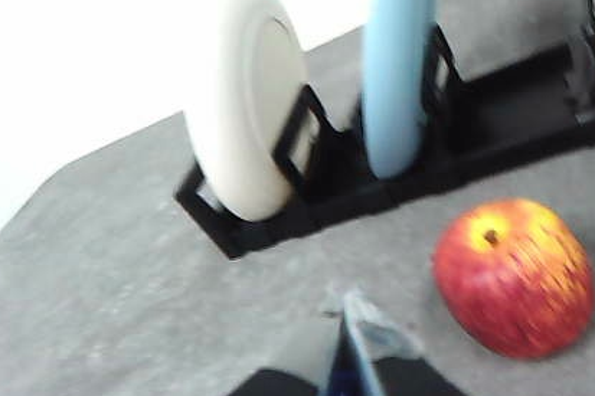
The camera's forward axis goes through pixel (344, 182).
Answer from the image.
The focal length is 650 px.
Locate the apple relative to the gripper fingertips. Express the answer as x, y, z in cm on the camera axes x right, y down, z forward.
(7.5, 1.2, 15.7)
